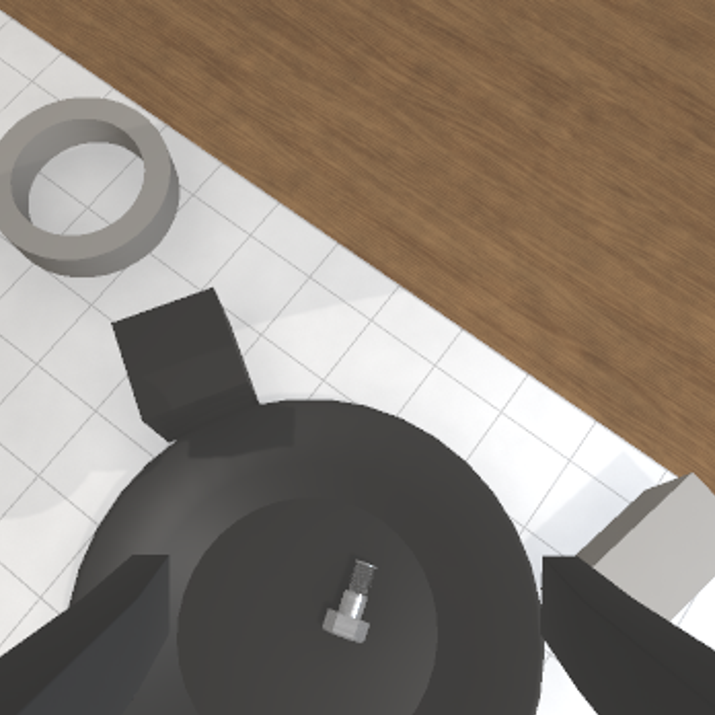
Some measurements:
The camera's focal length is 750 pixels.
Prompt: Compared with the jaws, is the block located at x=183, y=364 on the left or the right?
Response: Left.

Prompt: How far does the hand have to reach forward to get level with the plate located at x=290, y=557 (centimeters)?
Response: 23.3 cm.

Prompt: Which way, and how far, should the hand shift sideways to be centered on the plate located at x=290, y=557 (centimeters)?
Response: 2.7 cm to the left.

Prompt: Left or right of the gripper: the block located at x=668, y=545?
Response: Right.

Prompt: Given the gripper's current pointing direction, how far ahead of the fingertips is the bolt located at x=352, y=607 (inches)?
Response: 8.3 in.

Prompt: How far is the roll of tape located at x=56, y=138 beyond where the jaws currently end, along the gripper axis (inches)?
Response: 12.3 in.

